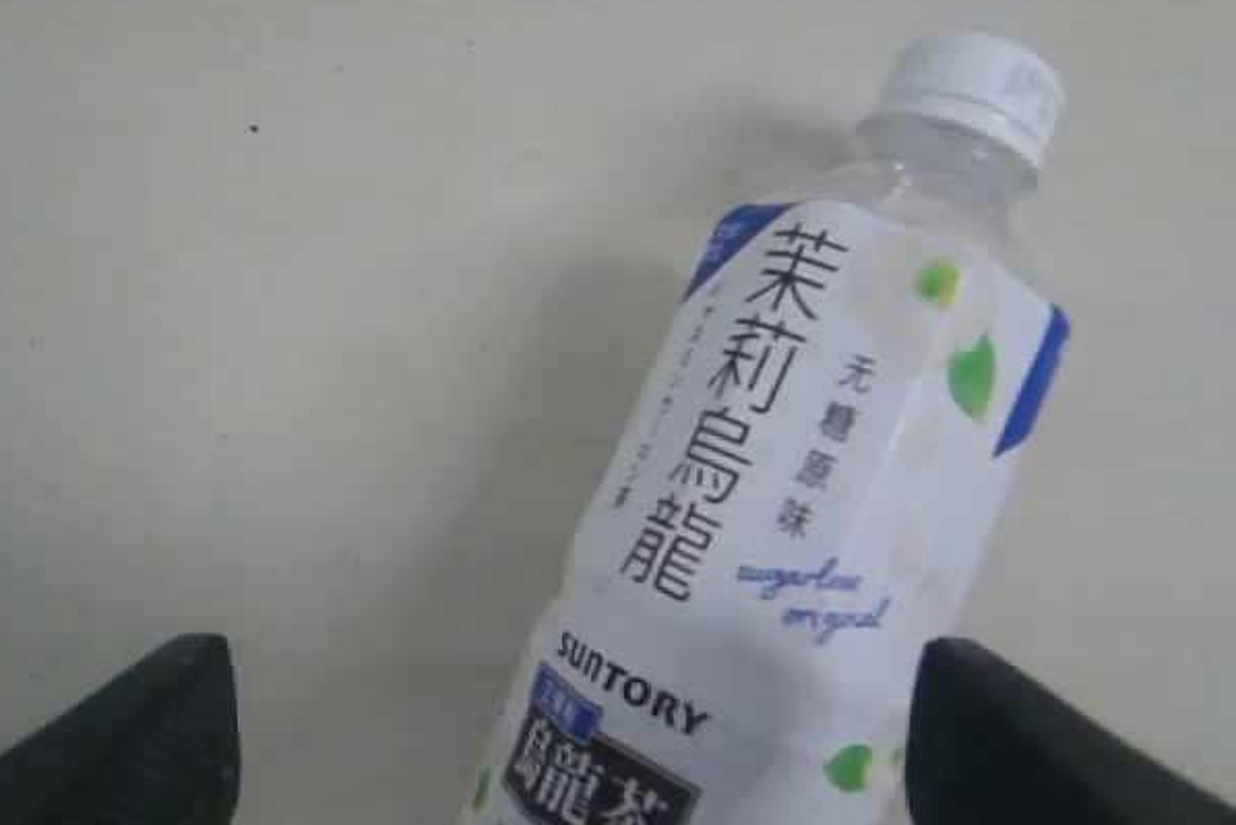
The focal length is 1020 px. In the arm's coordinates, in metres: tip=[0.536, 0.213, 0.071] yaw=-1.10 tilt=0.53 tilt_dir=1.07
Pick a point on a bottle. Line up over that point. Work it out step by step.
Bottle: at (691, 772)
Spot straight below the gripper: (629, 661)
Offset right in the image ≈ 0.009 m
Offset up in the image ≈ -0.015 m
Image right, in the arm's axes = (cos(yaw), sin(yaw)) = (cos(-1.10), sin(-1.10)) = (0.454, -0.891)
Image up, in the arm's axes = (-sin(yaw), cos(yaw)) = (0.891, 0.454)
Move = offset right · image right + offset up · image up = 0.009 · (0.454, -0.891) + (-0.015) · (0.891, 0.454) = (-0.009, -0.015) m
Goal = tip + move = (0.536, 0.213) + (-0.009, -0.015) = (0.527, 0.198) m
Distance to move = √((-0.009)² + (-0.015)²) = 0.017 m
Already lined up (within 0.02 m)? 0.017 < 0.02, so yes
